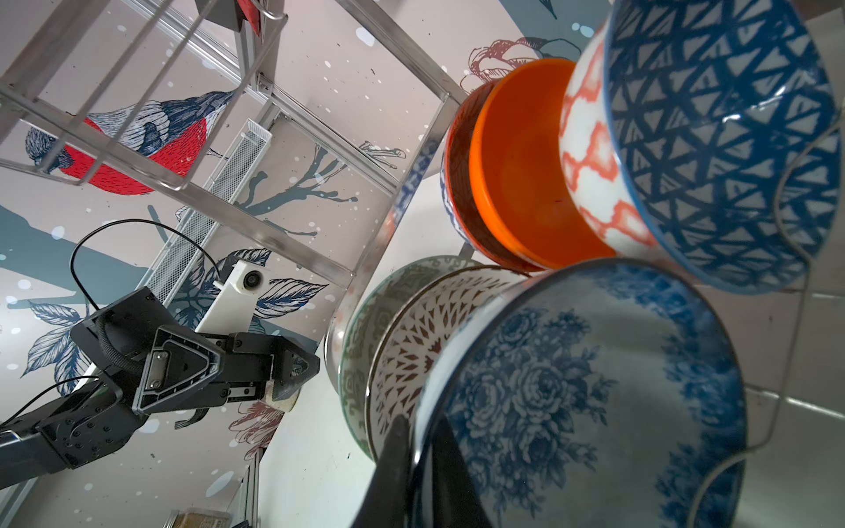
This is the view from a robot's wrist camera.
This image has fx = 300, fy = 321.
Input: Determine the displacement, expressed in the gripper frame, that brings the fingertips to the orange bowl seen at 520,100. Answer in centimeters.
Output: right by 5.9 cm / up by 8.8 cm / forward by 12.7 cm
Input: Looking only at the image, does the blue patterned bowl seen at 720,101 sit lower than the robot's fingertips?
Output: no
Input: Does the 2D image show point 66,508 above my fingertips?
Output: no
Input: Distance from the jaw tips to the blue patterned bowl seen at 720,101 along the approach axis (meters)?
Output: 0.092 m
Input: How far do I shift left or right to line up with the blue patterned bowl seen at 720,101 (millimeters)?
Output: right by 142 mm
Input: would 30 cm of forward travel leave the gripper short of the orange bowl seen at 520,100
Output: no
